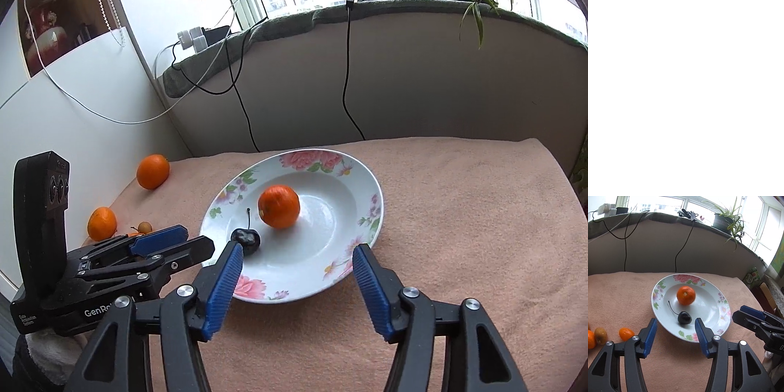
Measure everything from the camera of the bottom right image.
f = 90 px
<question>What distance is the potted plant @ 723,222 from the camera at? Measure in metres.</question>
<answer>0.387 m.</answer>
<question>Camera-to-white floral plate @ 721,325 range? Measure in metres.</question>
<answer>0.169 m.</answer>
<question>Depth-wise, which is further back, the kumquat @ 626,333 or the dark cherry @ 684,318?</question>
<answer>The dark cherry.</answer>
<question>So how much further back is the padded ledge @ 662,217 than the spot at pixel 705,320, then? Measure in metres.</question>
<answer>0.063 m.</answer>
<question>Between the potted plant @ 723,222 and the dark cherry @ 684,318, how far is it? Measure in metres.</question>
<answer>0.555 m.</answer>
